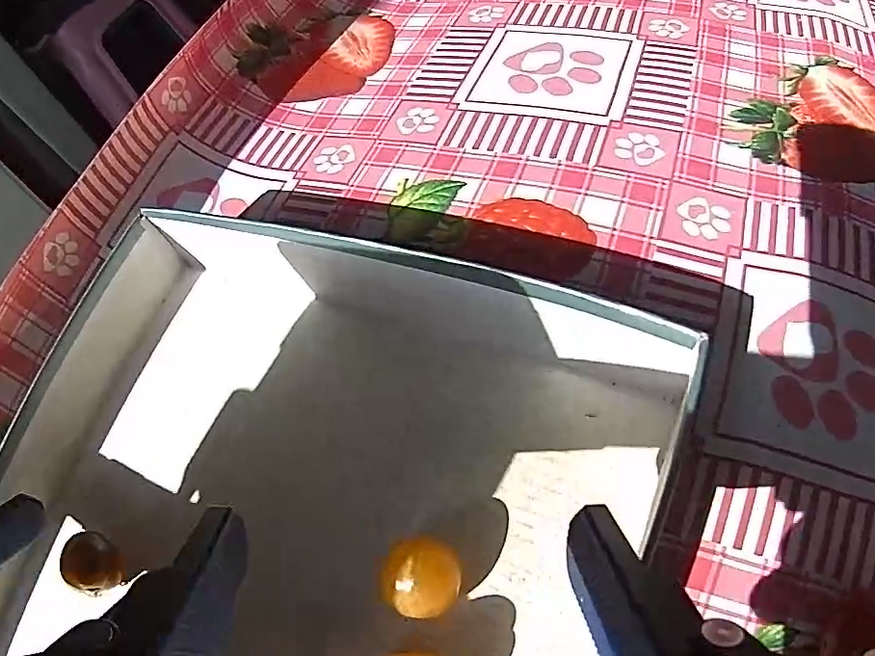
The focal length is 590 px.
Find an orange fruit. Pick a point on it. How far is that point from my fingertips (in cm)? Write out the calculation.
Where the fingertips would meet: pixel (408, 529), depth: about 12.9 cm
Orange fruit: pixel (421, 571), depth: about 13.8 cm
Ahead = object depth - fingertip depth = 13.8 - 12.9 = 0.9 cm
Right of the fingertips: about 0.3 cm
Down from the fingertips: about 1.3 cm
Distance = sqrt(ahead^2 + right^2 + down^2) = sqrt(0.9^2 + 0.3^2 + 1.3^2) = 1.6 cm
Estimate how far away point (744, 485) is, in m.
0.140
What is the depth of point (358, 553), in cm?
16.3
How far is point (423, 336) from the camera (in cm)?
18.8
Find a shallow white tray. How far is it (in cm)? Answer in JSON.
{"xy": [347, 392], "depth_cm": 18.7}
